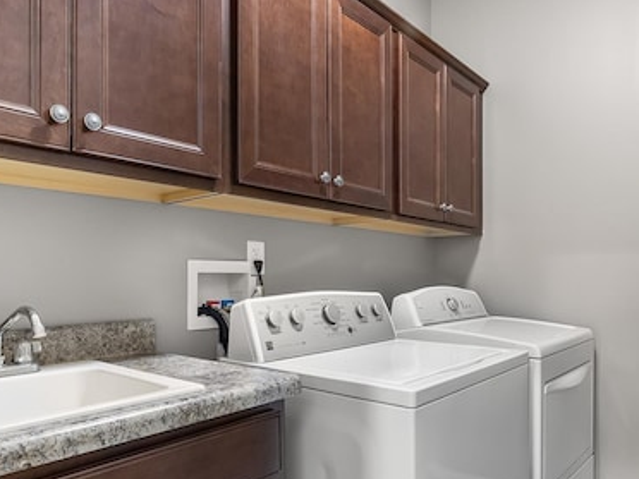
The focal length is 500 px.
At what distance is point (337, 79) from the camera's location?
1635mm

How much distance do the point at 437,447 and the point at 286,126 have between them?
95cm

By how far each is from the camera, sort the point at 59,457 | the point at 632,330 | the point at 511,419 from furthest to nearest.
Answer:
the point at 632,330 → the point at 511,419 → the point at 59,457

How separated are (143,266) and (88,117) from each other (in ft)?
1.80

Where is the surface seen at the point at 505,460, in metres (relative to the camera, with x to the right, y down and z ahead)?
(0.53, 0.63, 1.32)

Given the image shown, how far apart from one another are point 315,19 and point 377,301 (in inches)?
38.1

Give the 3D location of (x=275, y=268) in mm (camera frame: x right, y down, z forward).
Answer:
(-158, 115, 1880)

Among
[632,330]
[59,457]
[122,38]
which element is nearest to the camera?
[59,457]

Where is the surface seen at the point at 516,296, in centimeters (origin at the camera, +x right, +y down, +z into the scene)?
(98, 29, 238)

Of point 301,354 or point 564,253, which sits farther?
point 564,253

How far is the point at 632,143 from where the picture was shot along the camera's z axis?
208 cm

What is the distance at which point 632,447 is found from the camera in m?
2.00

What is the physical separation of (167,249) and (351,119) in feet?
2.38

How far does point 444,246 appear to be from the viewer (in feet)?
8.84

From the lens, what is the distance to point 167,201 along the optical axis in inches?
59.5

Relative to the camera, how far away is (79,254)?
4.47 ft

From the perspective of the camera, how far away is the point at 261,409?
3.36 ft

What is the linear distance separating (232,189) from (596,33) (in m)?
1.91

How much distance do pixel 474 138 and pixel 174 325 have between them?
170 centimetres

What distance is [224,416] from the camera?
947mm

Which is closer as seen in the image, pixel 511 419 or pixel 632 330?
pixel 511 419

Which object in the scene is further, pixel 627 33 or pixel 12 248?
pixel 627 33

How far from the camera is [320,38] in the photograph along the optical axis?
1.58 metres
